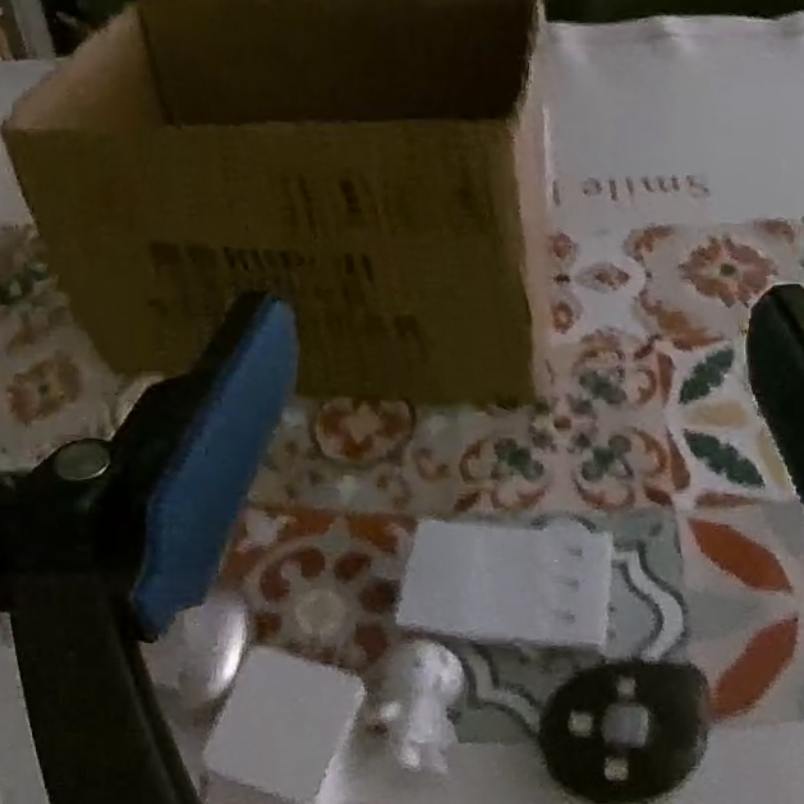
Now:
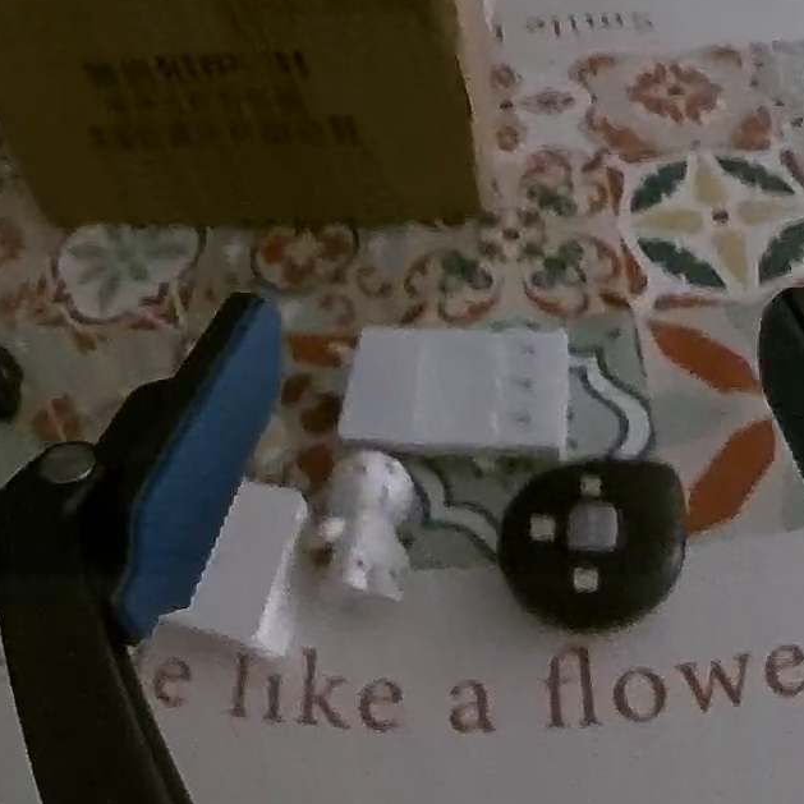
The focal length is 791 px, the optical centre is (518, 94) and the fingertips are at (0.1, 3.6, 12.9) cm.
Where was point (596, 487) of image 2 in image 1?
[630, 689]
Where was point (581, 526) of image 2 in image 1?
[615, 723]
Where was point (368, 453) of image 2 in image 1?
[423, 643]
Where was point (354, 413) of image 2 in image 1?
[410, 603]
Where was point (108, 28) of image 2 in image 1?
[173, 215]
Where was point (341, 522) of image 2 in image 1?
[397, 705]
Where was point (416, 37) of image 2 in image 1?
[481, 253]
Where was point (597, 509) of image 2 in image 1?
[631, 709]
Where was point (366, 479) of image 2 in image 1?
[421, 670]
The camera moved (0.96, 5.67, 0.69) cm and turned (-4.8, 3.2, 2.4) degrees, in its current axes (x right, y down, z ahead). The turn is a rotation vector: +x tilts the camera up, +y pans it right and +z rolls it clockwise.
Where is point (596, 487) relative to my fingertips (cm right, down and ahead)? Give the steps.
Same point in image 1: (630, 689)
Lens distortion: too large to triangulate
Depth ≈ 20.5 cm
Right of the camera ≈ 2.2 cm
Down from the camera ≈ 11.2 cm
From the fingertips = (right, down, depth) - fingertips = (2.2, 11.2, 20.5) - (0.1, 3.6, 12.9) = (2.1, 7.6, 7.6) cm
Between the fingers? no
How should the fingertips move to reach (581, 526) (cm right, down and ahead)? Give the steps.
Same point in image 1: (615, 723)
Lens distortion: too large to triangulate
Depth ≈ 19.4 cm
Right of the camera ≈ 1.7 cm
Down from the camera ≈ 11.9 cm
From the fingertips = (right, down, depth) - fingertips = (1.7, 11.9, 19.4) - (0.1, 3.6, 12.9) = (1.6, 8.3, 6.5) cm
Between the fingers? no
